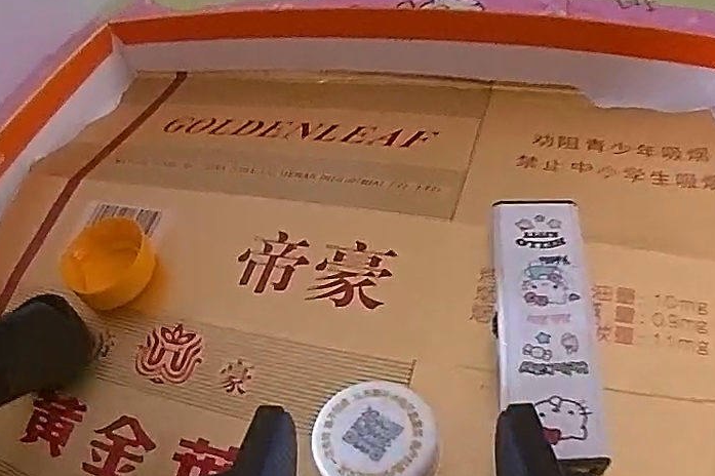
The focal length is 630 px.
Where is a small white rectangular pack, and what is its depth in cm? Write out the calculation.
Pixel: (541, 271)
Edges: (498, 342), (595, 331)
Span in pixels = √((595 − 498)² + (342 − 331)²) = 98 px
Real span ≈ 2.5 cm
Depth = focal length × real span ÷ span in pixels = 630 × 2.5 ÷ 98 = 16.1 cm
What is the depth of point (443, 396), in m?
0.158
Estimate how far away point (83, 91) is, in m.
0.263
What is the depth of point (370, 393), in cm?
14.7
